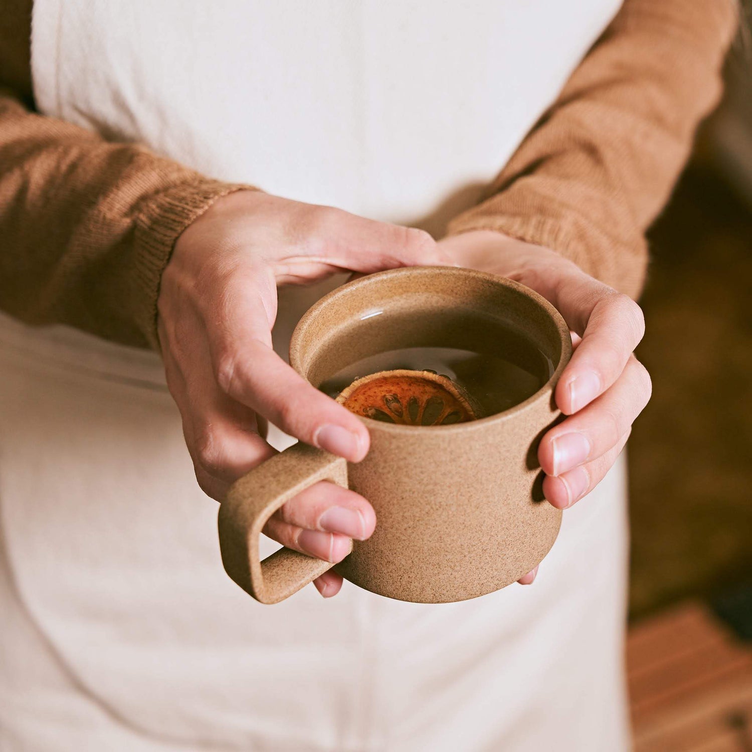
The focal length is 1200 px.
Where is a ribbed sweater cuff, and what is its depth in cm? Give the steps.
Position in the image: (163, 239)
Endpoints: (136, 323), (195, 180)
Apparent size = √((195 − 136)² + (323 − 180)²) = 155 px
Physical size ≈ 5.4 cm
Depth = focal length × physical size ÷ apparent size = 1200 × 5.4 ÷ 155 = 41.8 cm
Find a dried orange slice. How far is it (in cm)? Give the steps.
Position in the image: (409, 399)
Endpoints: (341, 393), (477, 407)
Apparent size = √((477 − 341)² + (407 − 393)²) = 137 px
Physical size ≈ 4.3 cm
Depth = focal length × physical size ÷ apparent size = 1200 × 4.3 ÷ 137 = 37.7 cm
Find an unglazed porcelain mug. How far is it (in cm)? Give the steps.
Position in the image: (414, 468)
Endpoints: (351, 580), (499, 279)
Apparent size = √((499 − 351)² + (580 − 279)²) = 335 px
Physical size ≈ 10.0 cm
Depth = focal length × physical size ÷ apparent size = 1200 × 10.0 ÷ 335 = 35.8 cm
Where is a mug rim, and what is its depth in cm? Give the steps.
Position in the image: (465, 274)
Endpoints: (296, 324), (567, 362)
Apparent size = √((567 − 296)² + (362 − 324)²) = 274 px
Physical size ≈ 8.3 cm
Depth = focal length × physical size ÷ apparent size = 1200 × 8.3 ÷ 274 = 36.4 cm
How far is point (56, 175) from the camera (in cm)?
44.9
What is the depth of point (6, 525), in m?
0.539
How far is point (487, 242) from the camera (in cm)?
45.9
